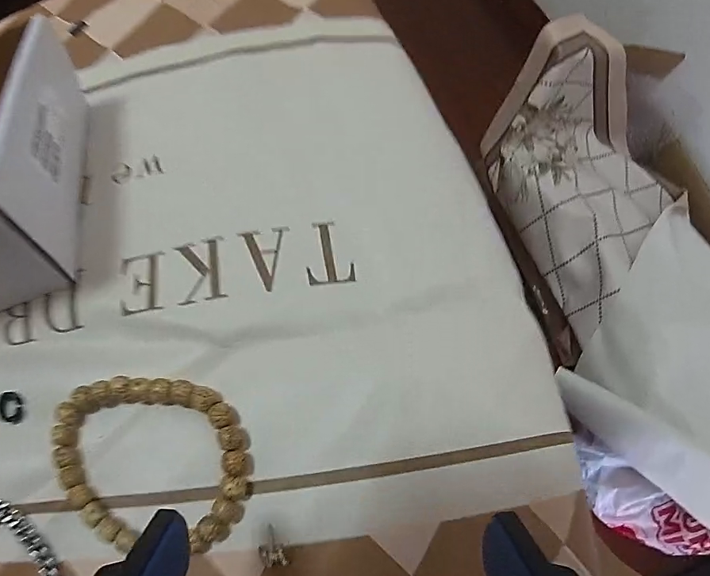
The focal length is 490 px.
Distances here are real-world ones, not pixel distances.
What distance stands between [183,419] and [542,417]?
0.138 m

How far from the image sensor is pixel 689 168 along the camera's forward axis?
0.568 meters

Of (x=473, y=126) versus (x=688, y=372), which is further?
(x=473, y=126)

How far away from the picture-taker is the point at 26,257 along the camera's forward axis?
161 mm

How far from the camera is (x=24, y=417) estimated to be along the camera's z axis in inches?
6.51

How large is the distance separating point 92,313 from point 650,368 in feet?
1.624

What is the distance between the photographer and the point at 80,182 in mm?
210

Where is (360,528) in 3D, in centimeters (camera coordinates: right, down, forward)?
(0.2, 8.4, 15.7)

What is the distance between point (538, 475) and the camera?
167mm

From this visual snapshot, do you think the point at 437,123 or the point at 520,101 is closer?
the point at 437,123

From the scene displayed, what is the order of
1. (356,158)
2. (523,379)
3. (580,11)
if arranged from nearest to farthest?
(523,379)
(356,158)
(580,11)

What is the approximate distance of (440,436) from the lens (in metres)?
0.171

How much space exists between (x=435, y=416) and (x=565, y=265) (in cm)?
40.3

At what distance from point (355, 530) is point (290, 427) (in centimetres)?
4.4

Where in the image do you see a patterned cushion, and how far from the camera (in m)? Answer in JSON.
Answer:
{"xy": [575, 192], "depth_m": 0.511}

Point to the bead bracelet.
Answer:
[155, 462]

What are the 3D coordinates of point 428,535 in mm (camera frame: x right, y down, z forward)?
(27, 87, 157)

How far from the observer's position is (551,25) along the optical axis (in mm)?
465

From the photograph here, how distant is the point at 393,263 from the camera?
19.9 cm
